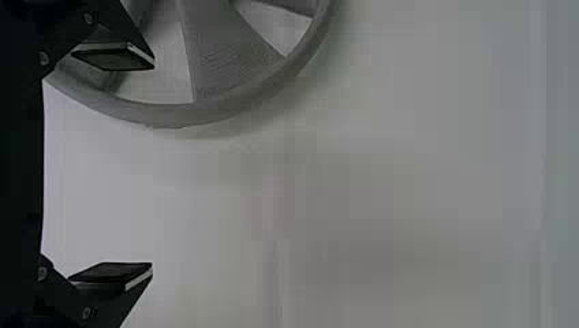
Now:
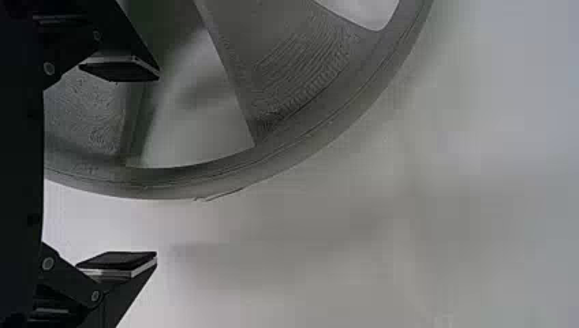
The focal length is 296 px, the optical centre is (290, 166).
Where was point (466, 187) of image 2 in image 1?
[318, 165]
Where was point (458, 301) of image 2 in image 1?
[295, 231]
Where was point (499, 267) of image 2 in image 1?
[324, 216]
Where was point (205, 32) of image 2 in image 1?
[181, 24]
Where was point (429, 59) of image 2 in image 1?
[318, 83]
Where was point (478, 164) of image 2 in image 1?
[329, 153]
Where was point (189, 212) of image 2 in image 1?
[140, 137]
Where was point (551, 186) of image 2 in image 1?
[366, 177]
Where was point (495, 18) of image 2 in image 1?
[363, 70]
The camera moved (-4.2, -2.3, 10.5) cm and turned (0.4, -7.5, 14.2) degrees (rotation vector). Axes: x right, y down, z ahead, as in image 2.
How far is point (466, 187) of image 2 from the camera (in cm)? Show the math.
Match in image 1: (318, 165)
Lens distortion: small
With the camera's turn undone = (318, 165) rotated by (-0.4, 7.5, -14.2) degrees = (357, 155)
Parallax in x = 357 - 466 = -109 px
Pixels from centre = 357 - 290 = 67 px
Depth = (focal length · move right - pixels from centre · move ahead) / parallax = (296 · (-4.2) - 67 · 10.5) / (-109) = (-1243.2 - 703.5) / (-109) = -1946.7 / (-109) = 17.9 cm
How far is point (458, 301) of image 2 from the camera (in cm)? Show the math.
Match in image 1: (295, 231)
Lens distortion: small
With the camera's turn undone = (295, 231) rotated by (-0.4, 7.5, -14.2) degrees = (350, 226)
Parallax in x = 350 - 458 = -108 px
Pixels from centre = 350 - 290 = 60 px
Depth = (focal length · move right - pixels from centre · move ahead) / parallax = (296 · (-4.2) - 60 · 10.5) / (-108) = (-1243.2 - 630) / (-108) = -1873.2 / (-108) = 17.3 cm
